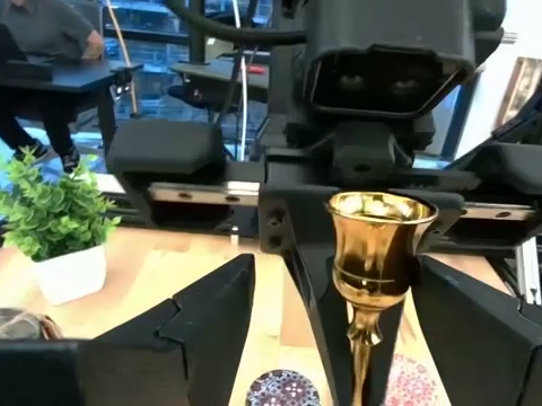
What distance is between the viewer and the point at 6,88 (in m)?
2.180

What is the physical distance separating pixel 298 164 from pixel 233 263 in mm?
62

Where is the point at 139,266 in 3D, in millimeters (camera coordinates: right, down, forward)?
(-178, 87, 510)

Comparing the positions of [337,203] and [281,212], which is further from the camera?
[281,212]

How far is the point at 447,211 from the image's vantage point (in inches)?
5.34

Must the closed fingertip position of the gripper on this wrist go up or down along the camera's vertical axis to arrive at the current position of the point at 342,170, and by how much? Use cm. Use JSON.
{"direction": "up", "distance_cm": 3.3}

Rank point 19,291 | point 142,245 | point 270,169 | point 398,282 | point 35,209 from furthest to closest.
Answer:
point 142,245 → point 19,291 → point 35,209 → point 270,169 → point 398,282

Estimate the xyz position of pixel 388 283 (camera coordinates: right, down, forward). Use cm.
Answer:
(3.5, 2.4, 10.7)

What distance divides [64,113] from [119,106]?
315 mm

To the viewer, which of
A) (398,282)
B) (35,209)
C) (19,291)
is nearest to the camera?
(398,282)

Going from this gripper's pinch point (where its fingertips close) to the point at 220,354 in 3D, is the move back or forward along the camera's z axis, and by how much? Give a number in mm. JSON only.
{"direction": "back", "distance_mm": 32}

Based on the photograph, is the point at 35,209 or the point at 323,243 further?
the point at 35,209

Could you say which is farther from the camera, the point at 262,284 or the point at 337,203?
the point at 262,284

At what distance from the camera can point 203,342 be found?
2.64 inches

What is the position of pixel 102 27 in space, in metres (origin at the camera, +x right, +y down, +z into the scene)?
(-1.133, -1.184, 2.547)

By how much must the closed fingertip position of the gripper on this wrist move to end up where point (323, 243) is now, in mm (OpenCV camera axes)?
(3, -4, 38)

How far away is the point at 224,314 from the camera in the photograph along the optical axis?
77 millimetres

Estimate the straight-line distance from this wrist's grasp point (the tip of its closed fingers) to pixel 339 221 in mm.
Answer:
15

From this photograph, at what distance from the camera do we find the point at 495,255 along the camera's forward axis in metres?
0.576

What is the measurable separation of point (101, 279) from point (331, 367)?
392 mm

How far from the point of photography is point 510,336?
0.060 m

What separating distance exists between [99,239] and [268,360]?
0.229 meters

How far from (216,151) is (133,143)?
0.029 meters

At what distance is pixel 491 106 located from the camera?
2.970m

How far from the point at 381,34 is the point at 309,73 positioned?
0.080 feet

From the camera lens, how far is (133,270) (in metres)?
0.502

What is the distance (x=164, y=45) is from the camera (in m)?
3.220
